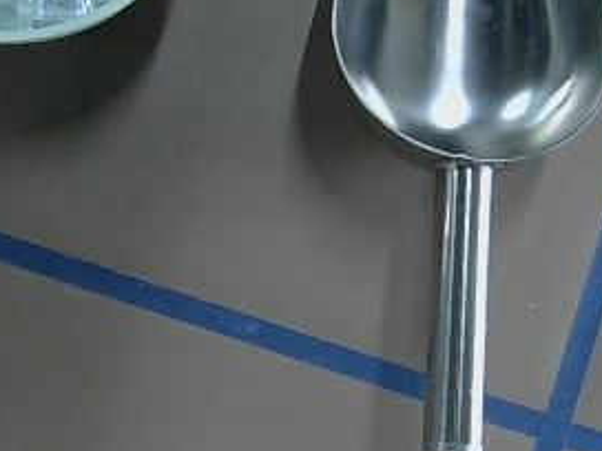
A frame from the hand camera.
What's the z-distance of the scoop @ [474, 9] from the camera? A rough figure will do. Depth: 36 centimetres.
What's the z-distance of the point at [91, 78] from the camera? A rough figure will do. Depth: 37 centimetres.
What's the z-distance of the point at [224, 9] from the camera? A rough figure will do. Depth: 38 centimetres.
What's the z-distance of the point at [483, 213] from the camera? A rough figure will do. Depth: 34 centimetres.
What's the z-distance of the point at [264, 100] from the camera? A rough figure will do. Depth: 38 centimetres.
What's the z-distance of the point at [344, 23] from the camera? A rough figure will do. Depth: 35 centimetres.
